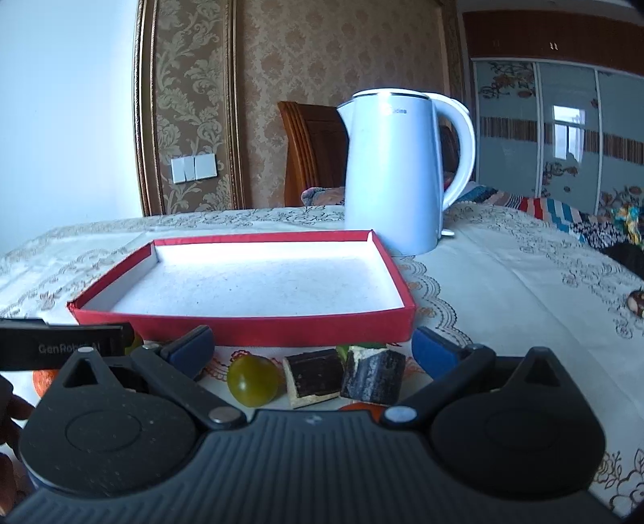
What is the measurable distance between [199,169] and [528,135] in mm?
3345

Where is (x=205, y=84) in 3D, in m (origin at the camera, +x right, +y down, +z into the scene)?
(-0.398, -0.634, 0.940)

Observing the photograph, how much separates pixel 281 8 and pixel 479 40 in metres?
2.888

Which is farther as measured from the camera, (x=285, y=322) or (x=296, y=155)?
(x=296, y=155)

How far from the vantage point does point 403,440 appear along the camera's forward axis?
0.157 feet

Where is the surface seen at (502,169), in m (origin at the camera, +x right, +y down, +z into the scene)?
(2.222, -0.994, 2.895)

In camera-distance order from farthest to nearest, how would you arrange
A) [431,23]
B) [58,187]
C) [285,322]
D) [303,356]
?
[431,23], [58,187], [285,322], [303,356]

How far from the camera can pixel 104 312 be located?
21.5cm

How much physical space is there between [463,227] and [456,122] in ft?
0.689

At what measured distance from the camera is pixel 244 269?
0.365m

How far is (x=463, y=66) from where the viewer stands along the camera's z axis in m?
2.389

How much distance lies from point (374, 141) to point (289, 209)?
1.068 feet

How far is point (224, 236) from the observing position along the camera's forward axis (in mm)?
394

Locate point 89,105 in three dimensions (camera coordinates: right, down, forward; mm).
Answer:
(-775, -519, 731)

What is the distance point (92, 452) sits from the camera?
35 mm

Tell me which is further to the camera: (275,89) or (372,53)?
(372,53)

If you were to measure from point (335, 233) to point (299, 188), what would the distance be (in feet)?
3.010

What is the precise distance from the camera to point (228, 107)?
1.029 m

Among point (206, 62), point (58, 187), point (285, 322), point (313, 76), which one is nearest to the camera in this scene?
point (285, 322)

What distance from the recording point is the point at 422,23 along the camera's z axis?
6.008ft

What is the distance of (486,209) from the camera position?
0.651m

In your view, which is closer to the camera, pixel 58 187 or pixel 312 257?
pixel 312 257

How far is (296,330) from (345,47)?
1.709m
